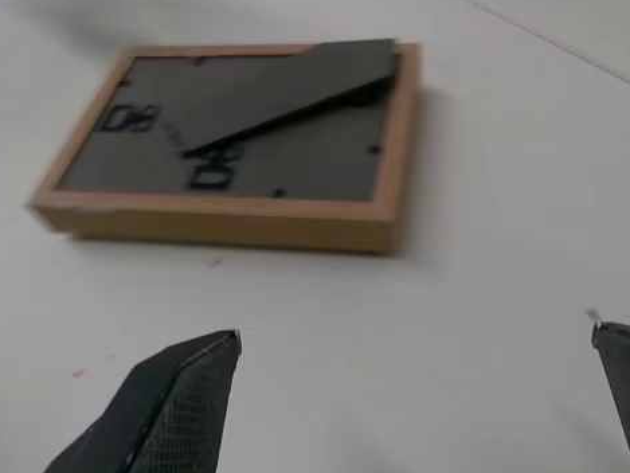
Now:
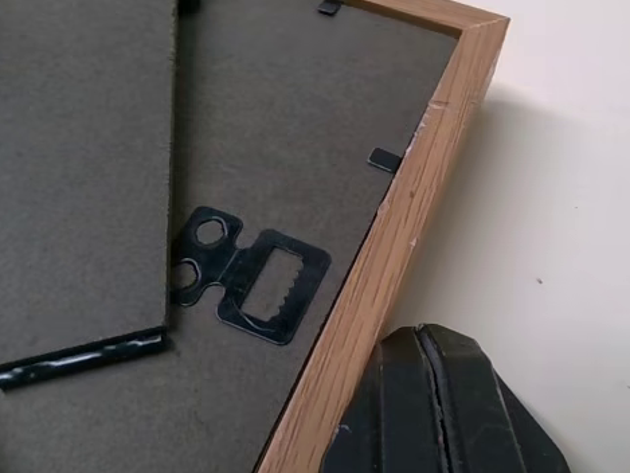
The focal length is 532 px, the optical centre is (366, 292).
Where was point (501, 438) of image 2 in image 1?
on the gripper
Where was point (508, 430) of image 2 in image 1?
on the gripper
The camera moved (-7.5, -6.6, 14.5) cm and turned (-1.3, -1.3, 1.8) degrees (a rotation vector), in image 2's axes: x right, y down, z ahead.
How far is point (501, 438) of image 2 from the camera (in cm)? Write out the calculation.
Match in image 1: it moves with the camera, so can't triangulate
Estimated depth ~ 6.3 cm
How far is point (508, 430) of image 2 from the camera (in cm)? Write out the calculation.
Match in image 1: it moves with the camera, so can't triangulate
Estimated depth ~ 6.5 cm
